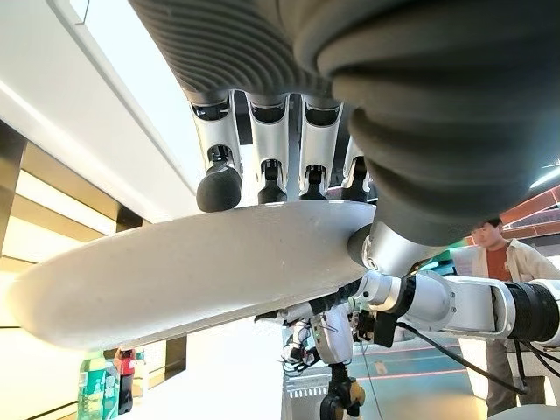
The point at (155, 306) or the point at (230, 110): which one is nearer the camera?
The point at (155, 306).
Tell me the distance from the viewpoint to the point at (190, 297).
About 10.1 centimeters.
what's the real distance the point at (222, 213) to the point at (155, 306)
About 4.2 centimeters.
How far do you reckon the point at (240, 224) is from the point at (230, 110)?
About 5.3 centimeters.
